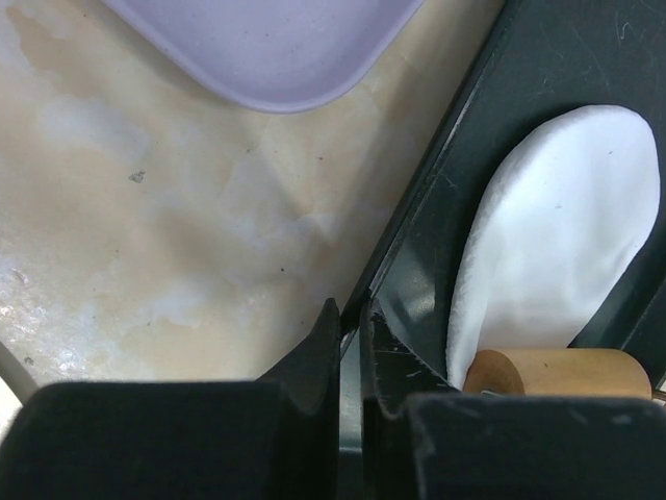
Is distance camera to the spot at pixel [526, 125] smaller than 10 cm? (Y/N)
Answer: N.
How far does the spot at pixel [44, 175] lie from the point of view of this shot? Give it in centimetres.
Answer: About 12.1 cm.
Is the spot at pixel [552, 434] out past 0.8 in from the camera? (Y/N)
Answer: Y.
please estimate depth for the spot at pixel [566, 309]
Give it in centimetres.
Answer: About 22.4 cm.
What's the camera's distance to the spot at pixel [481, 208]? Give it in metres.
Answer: About 0.179 m.
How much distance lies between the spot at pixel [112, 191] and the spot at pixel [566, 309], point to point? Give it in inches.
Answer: About 8.3 in.
